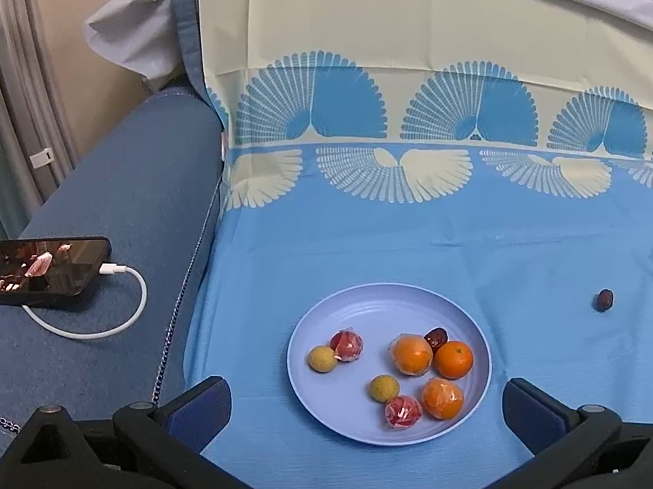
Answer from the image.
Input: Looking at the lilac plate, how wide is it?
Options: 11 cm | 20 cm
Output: 20 cm
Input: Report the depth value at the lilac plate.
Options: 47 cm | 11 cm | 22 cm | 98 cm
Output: 47 cm
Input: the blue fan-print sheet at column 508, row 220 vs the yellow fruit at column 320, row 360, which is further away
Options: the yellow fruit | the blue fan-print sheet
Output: the blue fan-print sheet
